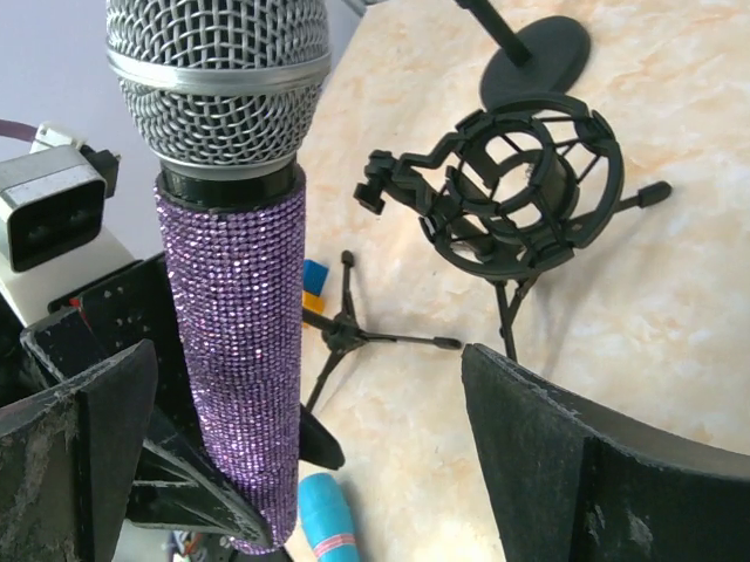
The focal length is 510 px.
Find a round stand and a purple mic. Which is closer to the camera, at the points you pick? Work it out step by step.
Round stand: pixel (554, 38), depth ≈ 47.7 cm
Purple mic: pixel (217, 61), depth ≈ 9.7 cm
Depths: 9.7 < 47.7
Closer: purple mic
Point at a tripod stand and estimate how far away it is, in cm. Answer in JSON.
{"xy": [345, 338], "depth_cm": 51.2}
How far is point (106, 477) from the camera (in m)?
0.111
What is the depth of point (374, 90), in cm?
72.9
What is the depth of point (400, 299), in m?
0.525
